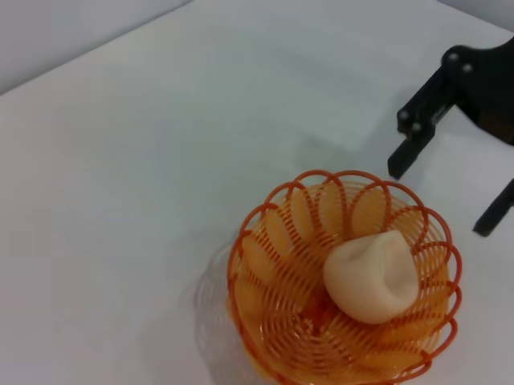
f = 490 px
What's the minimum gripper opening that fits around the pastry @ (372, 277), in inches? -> Roughly 2.5 inches
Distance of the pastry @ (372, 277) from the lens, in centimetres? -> Roughly 30.6 centimetres
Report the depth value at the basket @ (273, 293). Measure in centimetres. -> Roughly 32.1 centimetres
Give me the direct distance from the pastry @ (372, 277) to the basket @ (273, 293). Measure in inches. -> Roughly 2.5 inches
